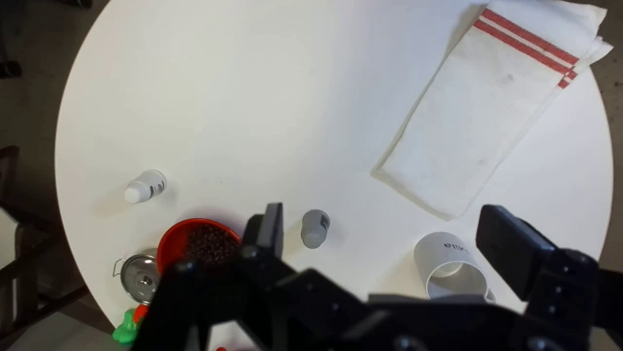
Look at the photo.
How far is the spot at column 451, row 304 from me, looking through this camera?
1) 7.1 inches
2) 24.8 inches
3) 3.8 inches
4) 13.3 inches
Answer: 3
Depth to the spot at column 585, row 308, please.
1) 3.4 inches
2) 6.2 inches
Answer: 1
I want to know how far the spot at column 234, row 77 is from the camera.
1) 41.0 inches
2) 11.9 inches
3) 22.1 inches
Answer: 3
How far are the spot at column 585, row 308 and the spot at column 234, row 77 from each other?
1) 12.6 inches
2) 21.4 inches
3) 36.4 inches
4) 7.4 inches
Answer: 2
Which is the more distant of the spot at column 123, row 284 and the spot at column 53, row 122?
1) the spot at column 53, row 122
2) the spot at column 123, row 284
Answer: 1
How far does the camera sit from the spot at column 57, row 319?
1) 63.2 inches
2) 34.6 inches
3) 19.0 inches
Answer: 1
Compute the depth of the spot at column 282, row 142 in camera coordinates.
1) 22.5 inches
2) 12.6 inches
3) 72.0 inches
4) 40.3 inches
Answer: 1
